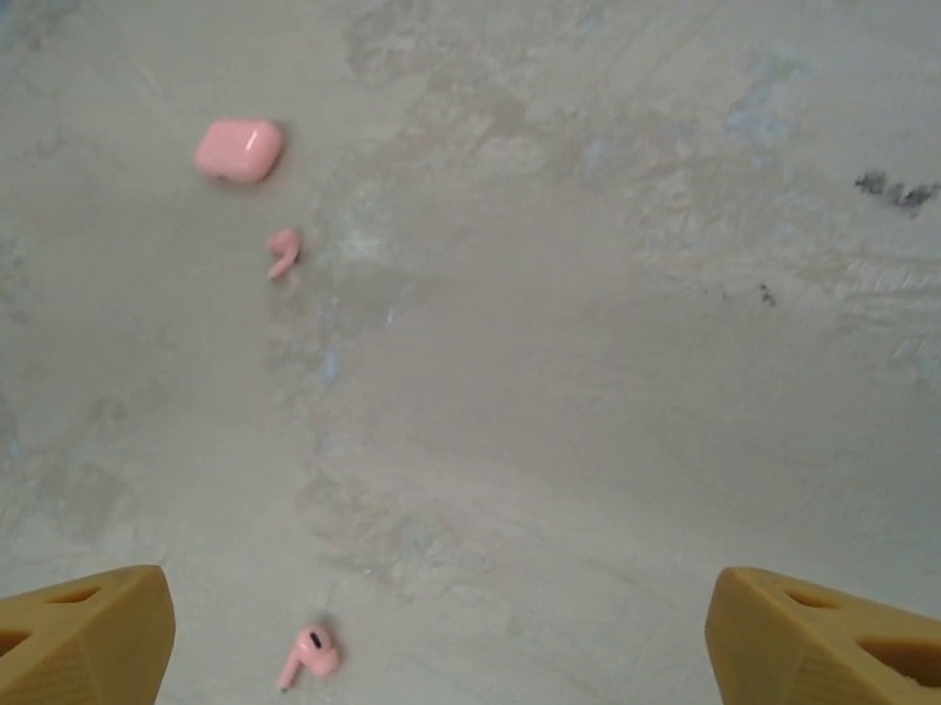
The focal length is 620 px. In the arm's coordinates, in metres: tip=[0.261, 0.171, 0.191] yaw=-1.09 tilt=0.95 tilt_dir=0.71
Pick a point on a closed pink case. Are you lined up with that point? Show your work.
Closed pink case: pixel (237, 149)
Spot straight below the gripper: (577, 643)
Offset right in the image ~ -0.186 m
Offset up in the image ~ 0.296 m
Image right, in the arm's axes = (cos(yaw), sin(yaw)) = (cos(-1.09), sin(-1.09)) = (0.462, -0.887)
Image up, in the arm's axes = (-sin(yaw), cos(yaw)) = (0.887, 0.462)
Move = offset right * image right + offset up * image up = -0.186 * (0.462, -0.887) + 0.296 * (0.887, 0.462) = (0.177, 0.302) m
Goal = tip + move = (0.261, 0.171) + (0.177, 0.302) = (0.438, 0.473) m
Length of the move = sqrt(0.177**2 + 0.302**2) = 0.350 m
Lined up (within 0.02 m)? 0.350 >= 0.02, so no
